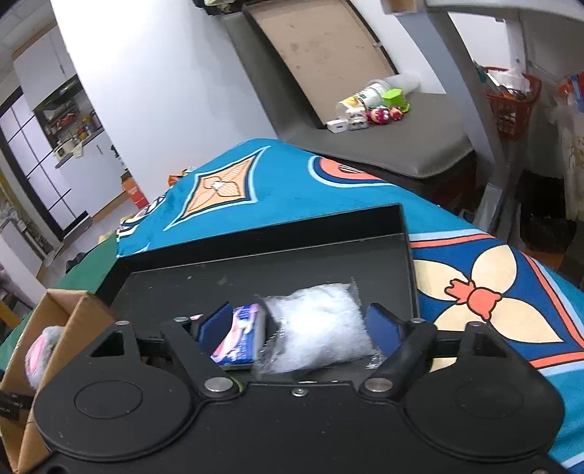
The image puts point 234,129 at a depth of 57.5 inches.
Behind point 361,307, at a greater camera distance, sits point 188,268, by 4.7 inches.
The range from the camera to point 510,104 is 11.0 inches.
